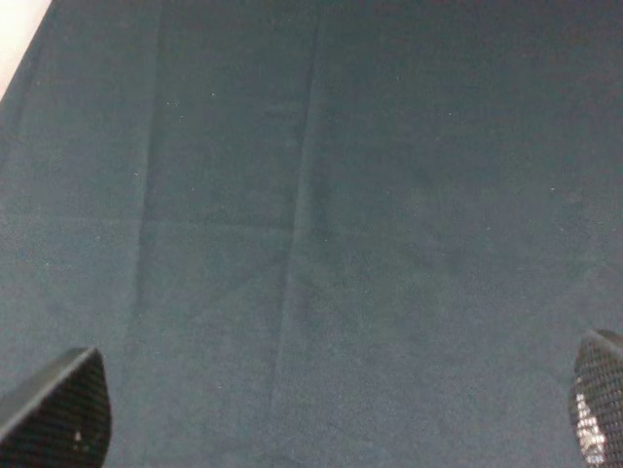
**Question:** i need the depth for the spot at pixel column 485, row 50
Report lengths in millimeters.
**Answer:** roughly 510 mm

**Question:** Give the depth of the spot at pixel column 288, row 31 relative to the camera. Report lengths in millimeters.
**Answer:** roughly 509 mm

**Question:** Is the separation between the spot at pixel column 287, row 361 and the camera under 150 mm? True or false?
**Answer:** false

**Question:** Depth estimate for the spot at pixel column 500, row 340, please. Report lengths in millimeters.
**Answer:** roughly 378 mm

**Question:** Tell me the distance from the viewpoint to the spot at pixel column 313, row 357. Report lengths in millimeters.
**Answer:** roughly 366 mm

